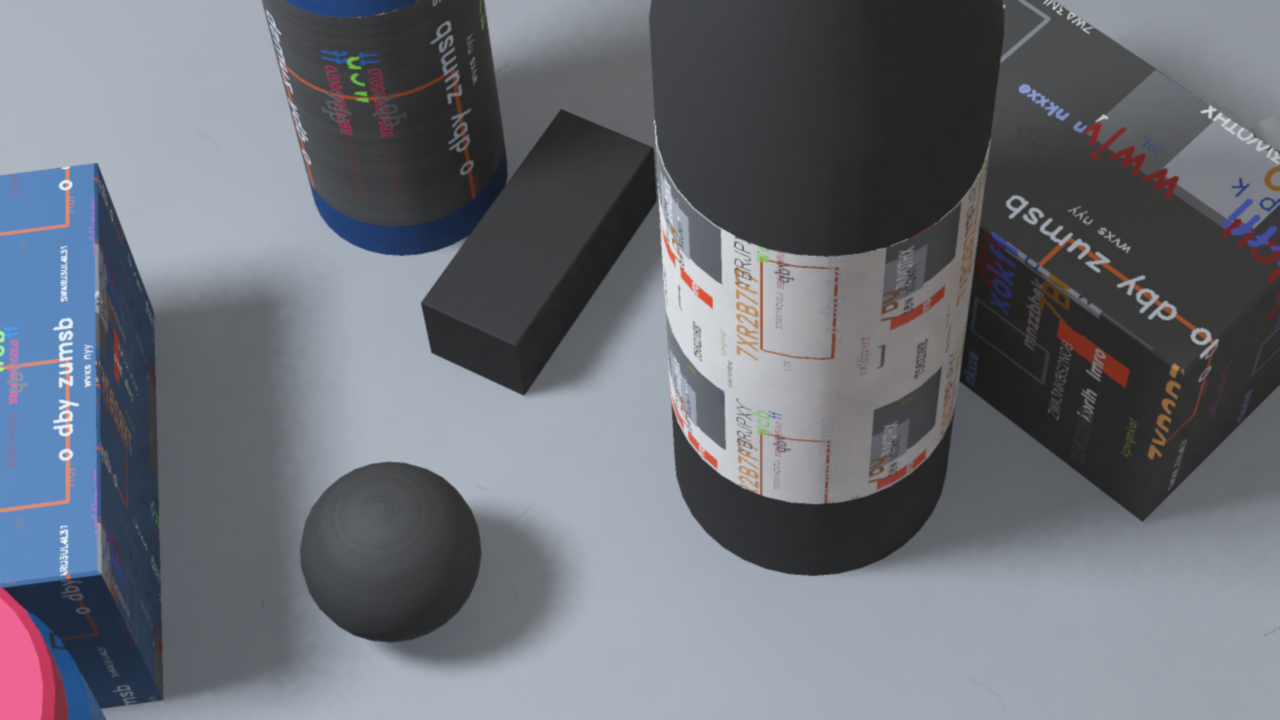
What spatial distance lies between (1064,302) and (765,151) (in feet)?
0.470

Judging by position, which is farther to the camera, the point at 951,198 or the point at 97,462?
the point at 97,462

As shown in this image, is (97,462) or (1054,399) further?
(1054,399)

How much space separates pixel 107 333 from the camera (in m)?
0.628

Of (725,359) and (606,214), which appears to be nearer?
(725,359)

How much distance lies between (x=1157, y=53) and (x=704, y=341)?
9.42 inches

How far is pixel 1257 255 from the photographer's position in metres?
0.610

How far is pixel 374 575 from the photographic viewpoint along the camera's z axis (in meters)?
0.610

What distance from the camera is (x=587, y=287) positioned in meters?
0.697

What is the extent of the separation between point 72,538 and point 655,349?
0.186 metres

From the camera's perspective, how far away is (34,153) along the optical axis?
0.741 meters

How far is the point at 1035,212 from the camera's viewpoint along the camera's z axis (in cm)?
62.0

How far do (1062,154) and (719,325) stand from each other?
0.400 ft

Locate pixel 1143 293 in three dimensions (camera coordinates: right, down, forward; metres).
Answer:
(0.127, -0.017, 0.605)

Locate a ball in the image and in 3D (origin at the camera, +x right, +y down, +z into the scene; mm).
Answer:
[390, 552], at (-63, 49, 610)

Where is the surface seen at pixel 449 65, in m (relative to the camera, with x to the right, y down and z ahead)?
(-0.052, -0.080, 0.655)

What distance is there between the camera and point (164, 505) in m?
0.672

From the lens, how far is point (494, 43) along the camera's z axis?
75.8cm
